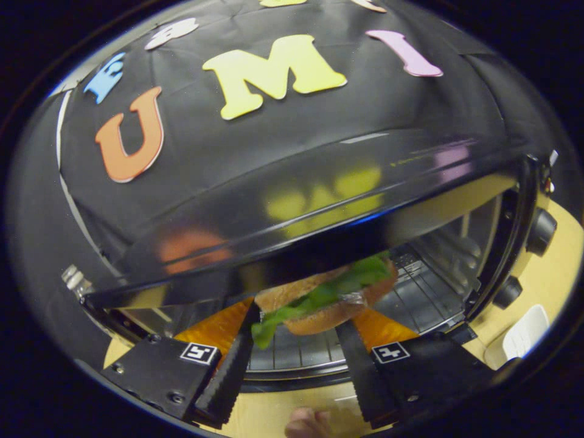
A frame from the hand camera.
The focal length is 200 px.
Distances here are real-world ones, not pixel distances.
[request] How much distance lies between the point at (204, 131) and the point at (236, 340), point to point?
[reply] 0.534 metres
[request] Given the point at (236, 340) and the point at (204, 131), return the one closer to the camera.
[reply] the point at (236, 340)
[request] depth of the point at (153, 135)
[reply] 0.421 metres
[request] How much more distant than the point at (210, 336) is the point at (232, 163)?
[reply] 0.397 metres
[request] Estimate the distance between the camera and the point at (389, 120).
[reply] 0.421 metres
[request] How much distance separates the camera from the point at (229, 310)?
[reply] 0.113 metres
